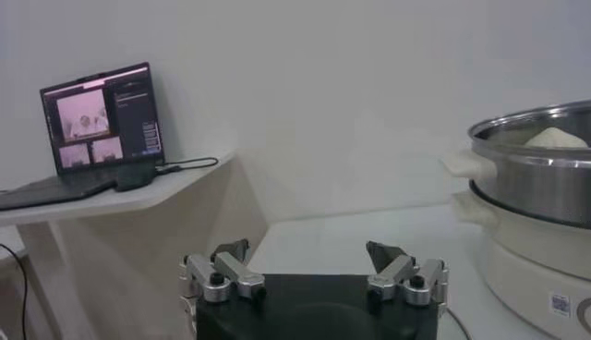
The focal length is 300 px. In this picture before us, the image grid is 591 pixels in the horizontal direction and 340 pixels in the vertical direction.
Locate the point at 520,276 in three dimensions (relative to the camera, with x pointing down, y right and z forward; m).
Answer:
(0.121, 0.257, 0.345)

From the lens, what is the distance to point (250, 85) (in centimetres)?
73.8

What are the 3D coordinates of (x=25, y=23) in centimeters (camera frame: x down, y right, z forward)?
(-40.0, -73.6, 81.8)

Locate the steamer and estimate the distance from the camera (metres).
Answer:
(536,175), 0.292 metres

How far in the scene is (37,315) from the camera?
3.347 feet

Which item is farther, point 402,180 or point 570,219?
point 402,180

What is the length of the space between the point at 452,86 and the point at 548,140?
28.2cm

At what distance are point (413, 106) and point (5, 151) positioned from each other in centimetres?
119.3

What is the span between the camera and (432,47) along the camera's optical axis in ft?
2.110

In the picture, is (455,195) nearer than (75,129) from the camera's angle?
Yes

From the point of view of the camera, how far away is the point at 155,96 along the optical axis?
0.792 m

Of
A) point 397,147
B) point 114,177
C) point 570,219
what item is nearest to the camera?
point 570,219

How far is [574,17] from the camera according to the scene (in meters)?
0.584

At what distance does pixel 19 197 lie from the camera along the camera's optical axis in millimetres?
640

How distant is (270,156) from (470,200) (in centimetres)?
48.4

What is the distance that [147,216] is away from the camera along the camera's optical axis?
88.8cm

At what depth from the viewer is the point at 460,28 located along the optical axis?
0.625m

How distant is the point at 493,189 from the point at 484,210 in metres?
0.031
